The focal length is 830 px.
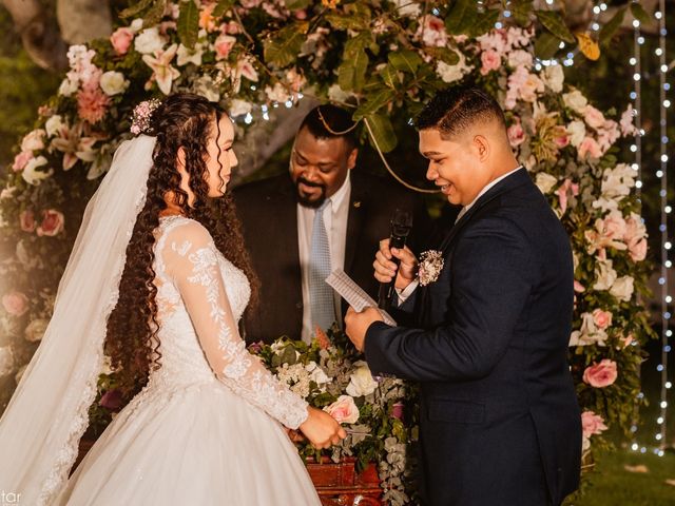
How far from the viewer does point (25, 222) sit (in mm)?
4246

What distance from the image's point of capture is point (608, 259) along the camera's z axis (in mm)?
4047

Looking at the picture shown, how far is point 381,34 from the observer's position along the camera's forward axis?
4.10 m

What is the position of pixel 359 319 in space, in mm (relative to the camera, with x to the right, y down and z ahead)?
(76, 235, 2902)

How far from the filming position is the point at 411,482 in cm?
360

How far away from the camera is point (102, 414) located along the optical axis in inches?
150

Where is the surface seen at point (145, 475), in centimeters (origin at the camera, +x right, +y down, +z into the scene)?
(-59, 69, 256)

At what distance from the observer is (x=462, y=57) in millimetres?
4102

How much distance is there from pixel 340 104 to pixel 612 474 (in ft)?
11.9

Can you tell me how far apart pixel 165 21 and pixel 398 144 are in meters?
1.33

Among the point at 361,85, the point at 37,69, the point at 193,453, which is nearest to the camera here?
the point at 193,453

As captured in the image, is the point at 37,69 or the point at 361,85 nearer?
the point at 361,85

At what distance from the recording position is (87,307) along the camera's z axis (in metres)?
2.73

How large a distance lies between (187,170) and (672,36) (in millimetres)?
7458

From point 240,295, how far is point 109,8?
292 cm

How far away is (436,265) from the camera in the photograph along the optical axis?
9.14ft

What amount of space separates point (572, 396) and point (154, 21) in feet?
8.19

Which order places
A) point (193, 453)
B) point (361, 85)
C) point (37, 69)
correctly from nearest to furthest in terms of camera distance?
point (193, 453) < point (361, 85) < point (37, 69)

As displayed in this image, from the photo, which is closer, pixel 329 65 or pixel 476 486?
pixel 476 486

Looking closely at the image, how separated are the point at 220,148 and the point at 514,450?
4.67 feet

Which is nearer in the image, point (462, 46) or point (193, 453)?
point (193, 453)

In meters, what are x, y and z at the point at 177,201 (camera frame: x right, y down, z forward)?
(-0.55, -0.18, 2.86)

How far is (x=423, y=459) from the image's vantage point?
9.43 feet
